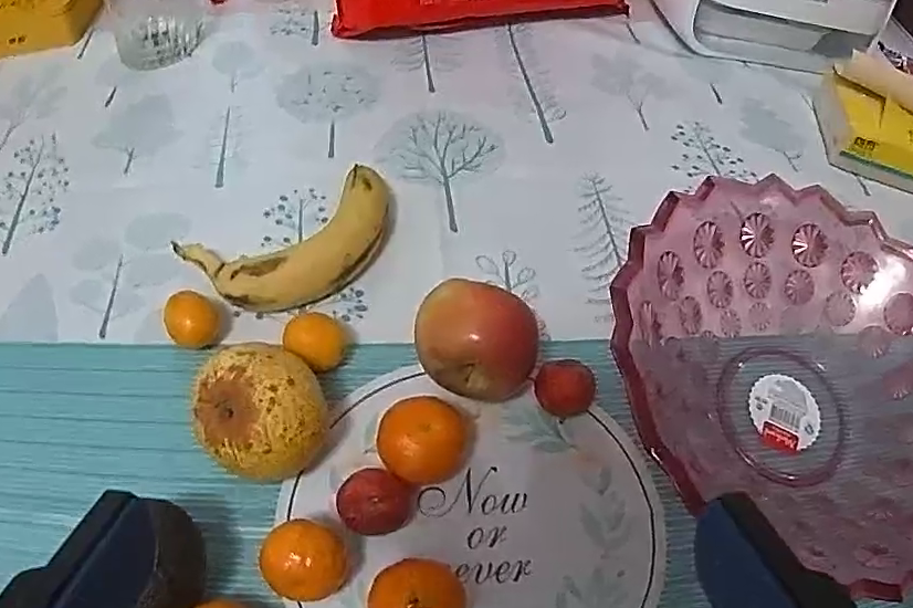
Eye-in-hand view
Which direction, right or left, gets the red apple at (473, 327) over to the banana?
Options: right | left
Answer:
left
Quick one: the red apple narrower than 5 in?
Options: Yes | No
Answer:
Yes
